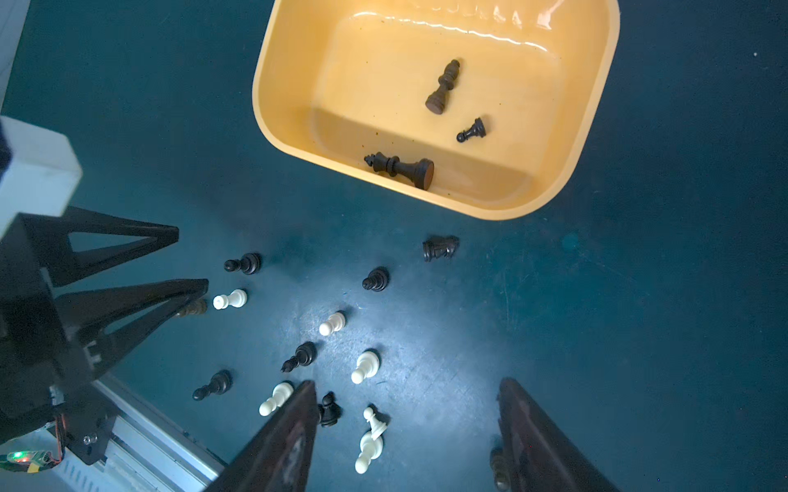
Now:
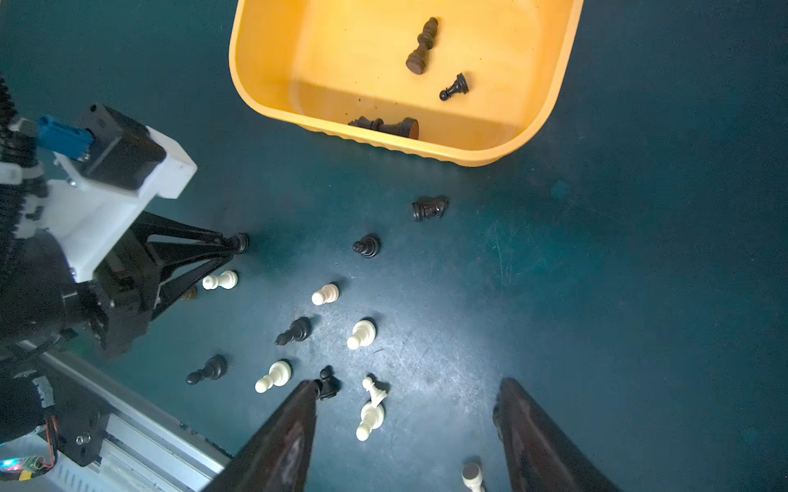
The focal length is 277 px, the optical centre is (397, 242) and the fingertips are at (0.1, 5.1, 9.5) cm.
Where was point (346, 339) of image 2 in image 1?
[350, 368]
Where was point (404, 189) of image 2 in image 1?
[416, 226]
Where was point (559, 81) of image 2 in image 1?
[579, 148]
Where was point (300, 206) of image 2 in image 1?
[312, 233]
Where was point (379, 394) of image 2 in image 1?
[379, 426]
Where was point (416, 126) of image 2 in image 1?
[432, 168]
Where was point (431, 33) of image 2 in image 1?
[452, 75]
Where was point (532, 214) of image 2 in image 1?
[541, 263]
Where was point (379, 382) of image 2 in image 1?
[380, 414]
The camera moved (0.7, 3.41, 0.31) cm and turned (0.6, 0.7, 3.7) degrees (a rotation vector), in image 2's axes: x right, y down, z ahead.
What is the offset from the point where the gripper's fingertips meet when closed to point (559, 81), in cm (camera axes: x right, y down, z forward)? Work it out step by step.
In image 1: (579, 148)
Lens distortion: small
Corrected for the turn = (579, 148) rotated by (-0.6, -0.7, -3.7) degrees = (567, 141)
Parallax in y = 141 - 81 = 60 px
Pixels from centre = 141 - 242 = -101 px
Depth = (focal length * move down - pixels from centre * move ahead) / parallax = (277 * 3.41 - (-101) * 0.31) / 60 = (944.57 - (-31.31)) / 60 = 975.88 / 60 = 16.3 cm
Right of the camera: about 9.5 cm
Down from the camera: about -8.9 cm
Offset = (right, down, depth) - fingertips = (9.5, -8.9, 16.3) - (0.1, 5.1, 9.5) = (9.4, -14.0, 6.8) cm
Between the fingers? no
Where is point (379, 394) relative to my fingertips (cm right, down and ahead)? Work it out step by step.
In image 1: (379, 426)
Lens distortion: small
Corrected for the turn = (379, 426) rotated by (-0.6, -0.7, -3.7) degrees = (388, 431)
Parallax in y = 431 - 394 = 37 px
Pixels from centre = 431 - 242 = 189 px
Depth = (focal length * move down - pixels from centre * move ahead) / parallax = (277 * 3.41 - 189 * 0.31) / 37 = (944.57 - 58.59) / 37 = 885.98 / 37 = 23.9 cm
Right of the camera: about -1.6 cm
Down from the camera: about 12.3 cm
Offset = (right, down, depth) - fingertips = (-1.6, 12.3, 23.9) - (0.1, 5.1, 9.5) = (-1.7, 7.2, 14.4) cm
Between the fingers? no
